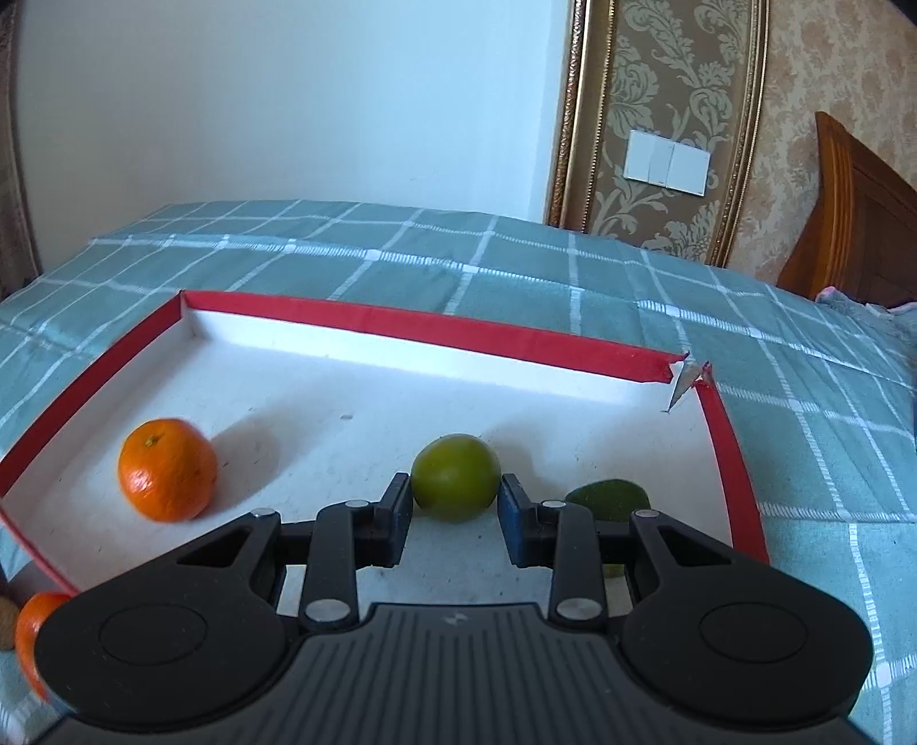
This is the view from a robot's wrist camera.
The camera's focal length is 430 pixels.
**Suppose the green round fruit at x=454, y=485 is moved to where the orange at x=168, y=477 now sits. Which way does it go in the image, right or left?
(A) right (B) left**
(B)

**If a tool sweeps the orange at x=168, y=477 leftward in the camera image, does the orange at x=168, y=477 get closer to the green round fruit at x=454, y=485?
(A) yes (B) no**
(B)

